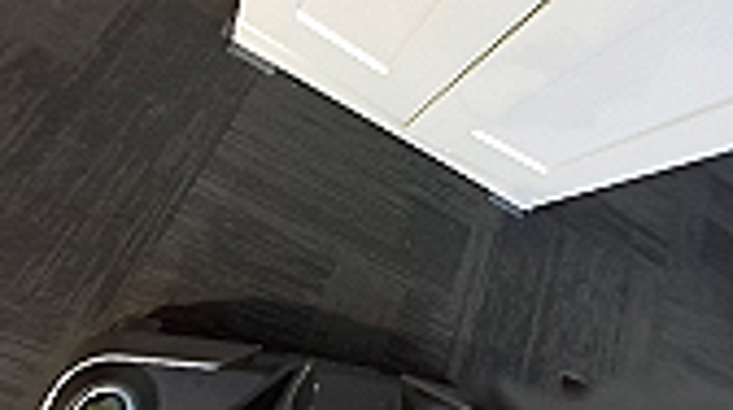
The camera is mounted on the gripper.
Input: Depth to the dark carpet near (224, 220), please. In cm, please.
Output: Relative to the camera, the dark carpet near (224, 220) sits at a depth of 73.8 centimeters.
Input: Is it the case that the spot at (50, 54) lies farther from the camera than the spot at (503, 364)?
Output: Nope.
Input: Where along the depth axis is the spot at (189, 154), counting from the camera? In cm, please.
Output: As far as I can tell, the spot at (189, 154) is 73.8 centimeters from the camera.
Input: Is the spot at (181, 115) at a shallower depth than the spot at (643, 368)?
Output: Yep.
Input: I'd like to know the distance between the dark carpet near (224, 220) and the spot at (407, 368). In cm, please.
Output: The dark carpet near (224, 220) and the spot at (407, 368) are 47.8 centimeters apart.
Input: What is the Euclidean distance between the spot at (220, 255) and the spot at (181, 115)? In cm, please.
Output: The vector from the spot at (220, 255) to the spot at (181, 115) has a length of 27.9 centimeters.
